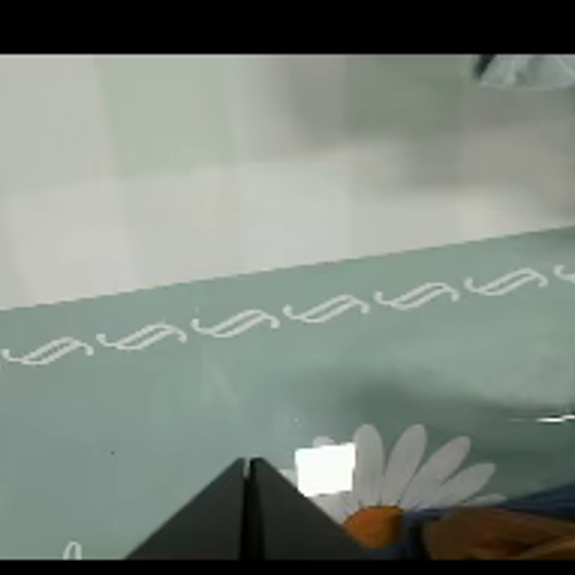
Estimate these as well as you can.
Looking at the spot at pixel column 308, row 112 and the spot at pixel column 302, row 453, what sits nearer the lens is the spot at pixel column 308, row 112.
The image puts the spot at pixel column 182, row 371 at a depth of twenty-eight centimetres.
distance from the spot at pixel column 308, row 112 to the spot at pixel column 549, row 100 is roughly nine centimetres
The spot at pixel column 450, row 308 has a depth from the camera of twenty-nine centimetres.
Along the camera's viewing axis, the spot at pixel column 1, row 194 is twenty-four centimetres out.
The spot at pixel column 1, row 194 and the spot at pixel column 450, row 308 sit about eighteen centimetres from each other.
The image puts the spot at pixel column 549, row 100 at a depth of twenty-seven centimetres.
